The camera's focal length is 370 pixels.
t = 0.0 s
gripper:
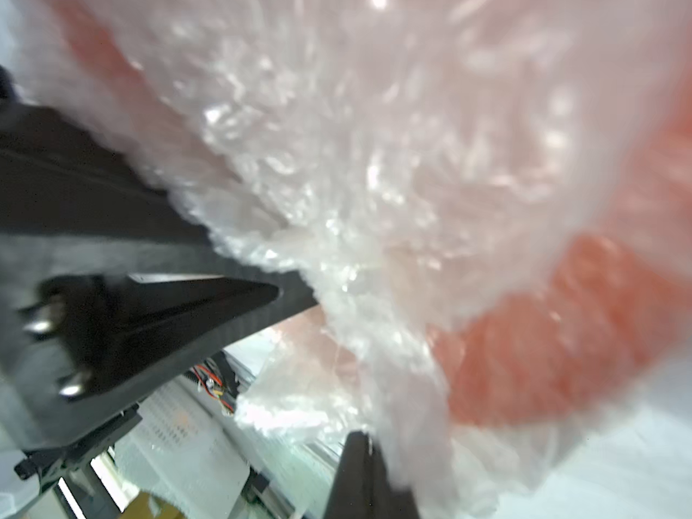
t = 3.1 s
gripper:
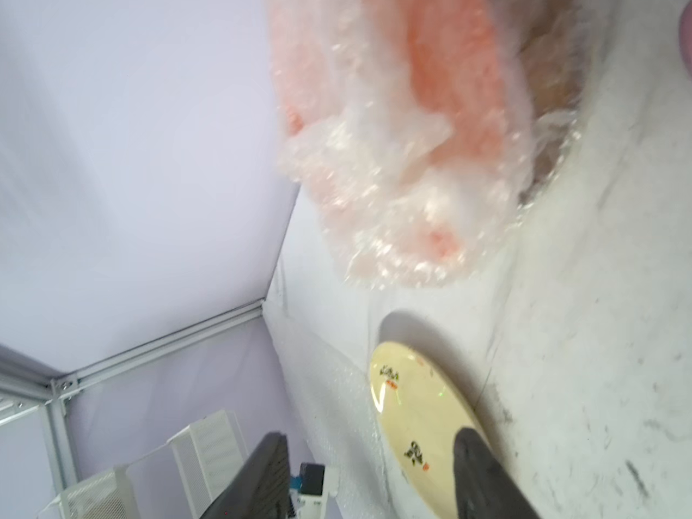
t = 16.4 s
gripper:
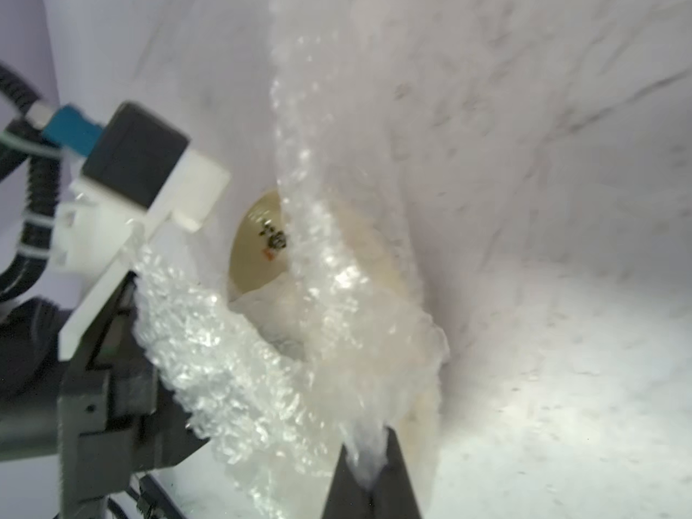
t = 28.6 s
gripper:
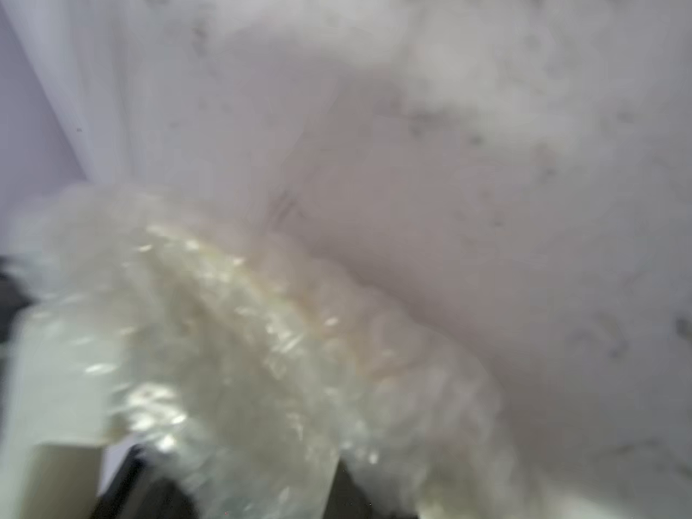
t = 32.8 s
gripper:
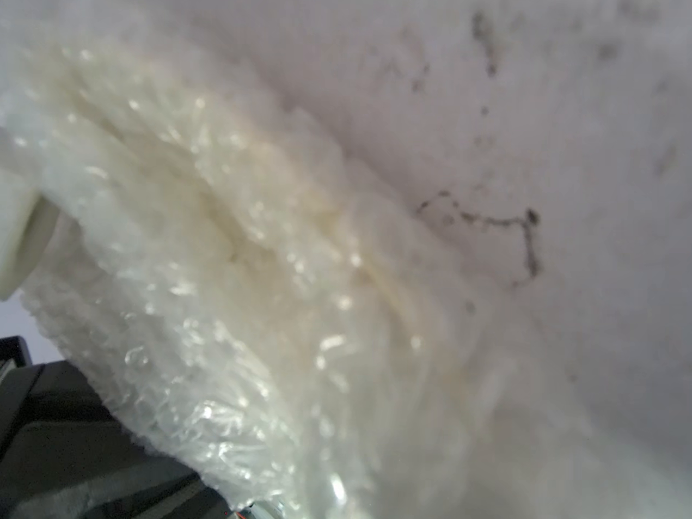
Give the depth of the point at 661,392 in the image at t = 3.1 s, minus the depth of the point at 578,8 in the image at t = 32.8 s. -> 0.105 meters.
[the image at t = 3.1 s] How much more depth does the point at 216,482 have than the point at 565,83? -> 0.511 meters.
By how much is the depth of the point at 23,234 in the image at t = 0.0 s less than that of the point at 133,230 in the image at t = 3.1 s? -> 0.345 meters.
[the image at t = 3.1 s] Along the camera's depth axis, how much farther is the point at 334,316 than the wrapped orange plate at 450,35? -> 0.348 meters.
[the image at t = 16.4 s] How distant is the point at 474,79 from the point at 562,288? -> 0.078 meters.
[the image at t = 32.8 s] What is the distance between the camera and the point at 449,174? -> 0.059 meters.
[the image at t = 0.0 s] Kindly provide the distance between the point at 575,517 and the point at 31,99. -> 0.185 meters.
